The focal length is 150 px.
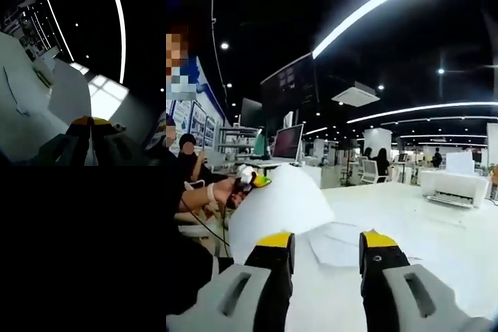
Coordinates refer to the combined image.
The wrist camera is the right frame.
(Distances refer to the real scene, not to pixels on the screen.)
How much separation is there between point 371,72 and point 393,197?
9.659 feet

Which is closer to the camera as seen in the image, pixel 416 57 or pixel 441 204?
pixel 441 204

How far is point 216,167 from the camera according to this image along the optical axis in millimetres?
2757

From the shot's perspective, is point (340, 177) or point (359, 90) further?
point (340, 177)

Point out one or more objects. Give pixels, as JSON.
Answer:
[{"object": "white printer", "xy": [453, 188]}, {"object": "table", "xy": [464, 242]}]

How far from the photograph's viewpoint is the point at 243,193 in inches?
14.29

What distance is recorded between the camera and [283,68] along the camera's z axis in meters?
0.840

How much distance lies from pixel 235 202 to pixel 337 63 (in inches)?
118.75

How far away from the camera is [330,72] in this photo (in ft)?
9.071

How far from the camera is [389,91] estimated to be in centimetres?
329.5

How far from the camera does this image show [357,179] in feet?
14.788

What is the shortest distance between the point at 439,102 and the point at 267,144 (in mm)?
4445

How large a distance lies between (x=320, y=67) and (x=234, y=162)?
371.3 centimetres

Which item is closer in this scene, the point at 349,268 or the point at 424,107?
the point at 349,268

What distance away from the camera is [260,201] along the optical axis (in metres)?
0.301

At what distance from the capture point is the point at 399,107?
4130 mm

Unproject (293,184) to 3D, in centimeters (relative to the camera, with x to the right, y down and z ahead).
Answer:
(-8.6, 4.1, 32.1)

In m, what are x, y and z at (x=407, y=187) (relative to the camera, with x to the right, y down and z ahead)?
(0.562, 0.159, 0.974)
